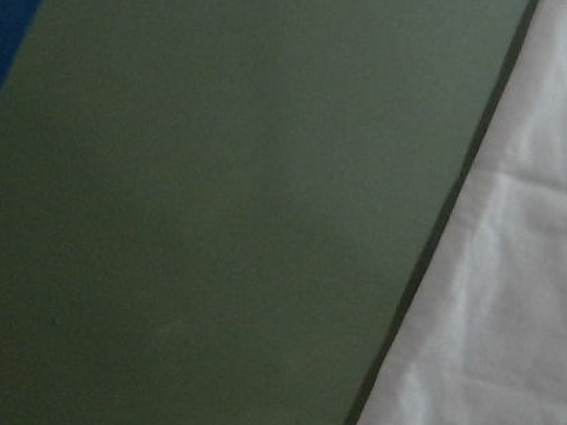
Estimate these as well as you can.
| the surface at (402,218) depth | 18.3 cm |
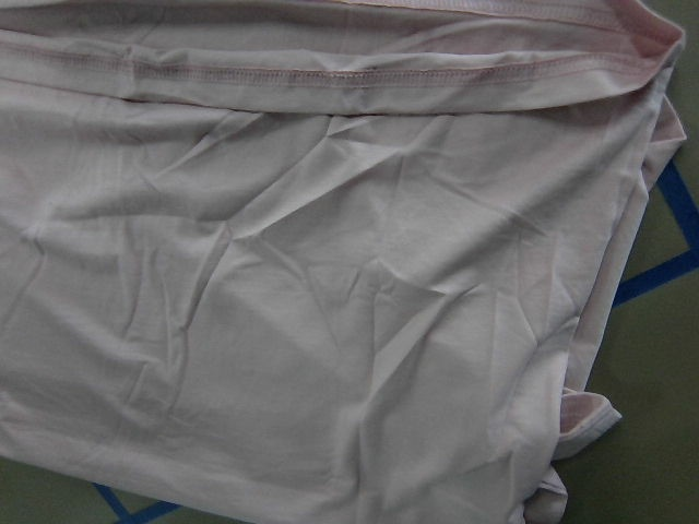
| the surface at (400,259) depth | 26.5 cm |
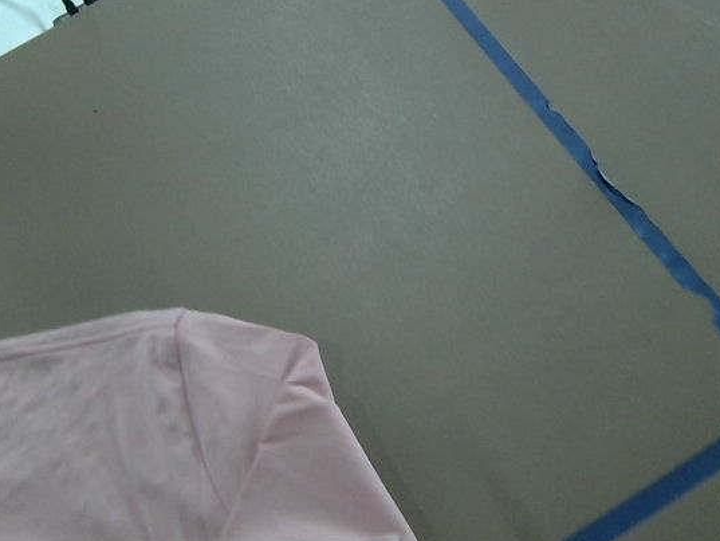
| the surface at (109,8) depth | 39.1 cm |
